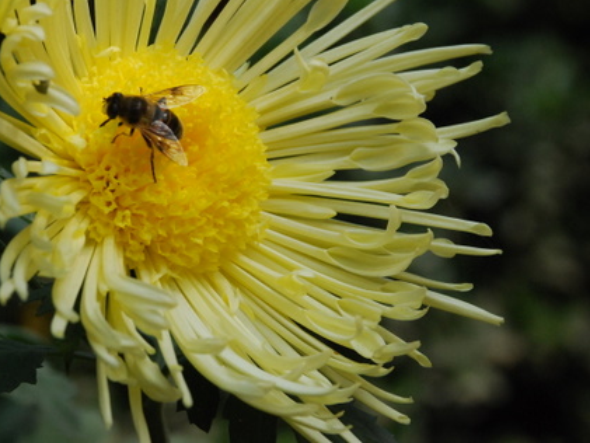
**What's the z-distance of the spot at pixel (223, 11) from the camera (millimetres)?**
259 mm

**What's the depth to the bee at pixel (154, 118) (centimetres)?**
24.2 cm

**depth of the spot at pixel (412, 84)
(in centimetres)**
24.5 cm

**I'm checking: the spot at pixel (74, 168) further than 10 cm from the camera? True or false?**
true

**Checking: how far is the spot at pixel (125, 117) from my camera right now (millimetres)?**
241 mm

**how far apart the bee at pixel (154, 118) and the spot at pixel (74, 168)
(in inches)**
0.6 in

